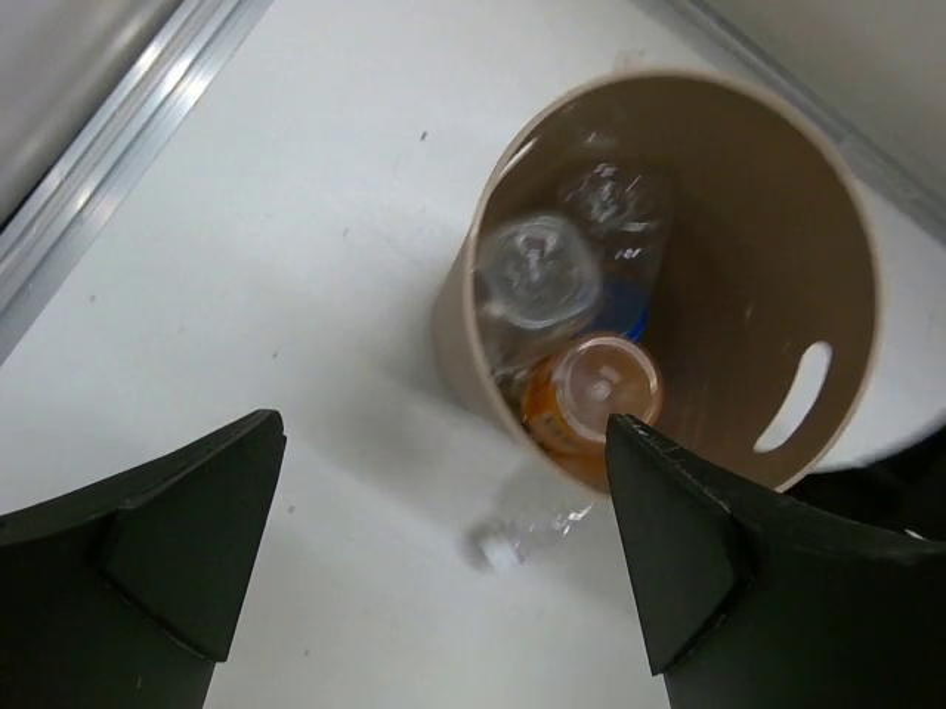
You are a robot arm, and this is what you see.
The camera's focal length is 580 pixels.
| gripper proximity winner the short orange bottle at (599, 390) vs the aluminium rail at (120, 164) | the short orange bottle |
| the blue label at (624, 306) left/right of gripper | right |
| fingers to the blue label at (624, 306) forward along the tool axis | 6.7 inches |
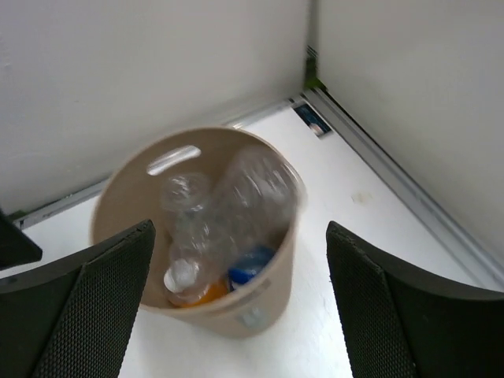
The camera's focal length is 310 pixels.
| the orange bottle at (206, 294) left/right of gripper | left |
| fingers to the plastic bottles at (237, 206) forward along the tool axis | 4.9 inches |
